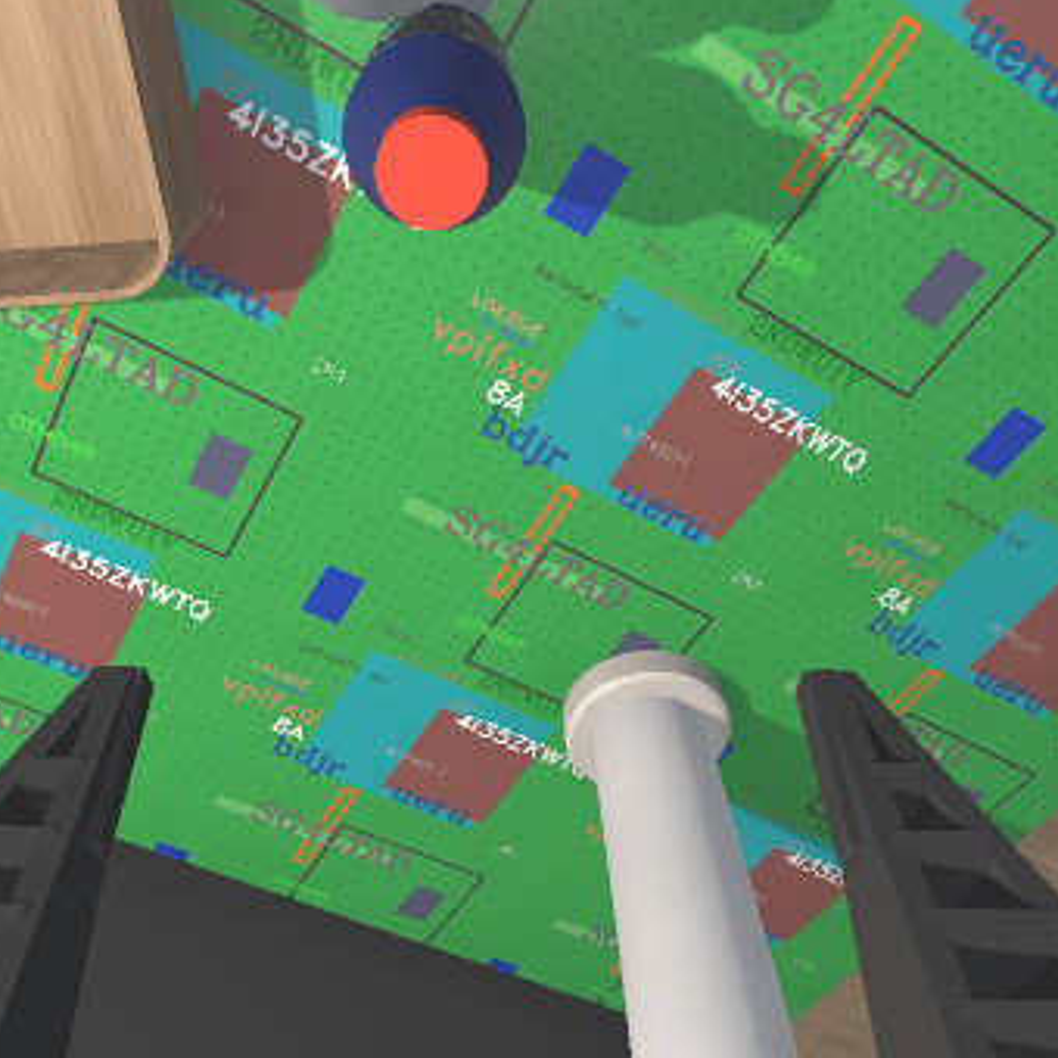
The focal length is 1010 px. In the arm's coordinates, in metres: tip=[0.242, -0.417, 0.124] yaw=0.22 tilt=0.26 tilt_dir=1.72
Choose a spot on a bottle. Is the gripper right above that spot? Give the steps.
Bottle: pixel (430, 138)
Where the gripper would land: (464, 206)
Gap right in the image ≈ -0.009 m
Gap up in the image ≈ 0.025 m
Image right, in the arm's axes = (cos(yaw), sin(yaw)) = (cos(0.22), sin(0.22)) = (0.976, 0.218)
Image up, in the arm's axes = (-sin(yaw), cos(yaw)) = (-0.218, 0.976)
Move = gap right * image right + gap up * image up = -0.009 * (0.976, 0.218) + 0.025 * (-0.218, 0.976) = (-0.014, 0.022) m
New position = tip + move = (0.242, -0.417) + (-0.014, 0.022) = (0.228, -0.395) m
Distance to move = sqrt((-0.014)^2 + 0.022^2) = 0.026 m
Lined up (within 0.02 m)? 0.026 >= 0.02, so no
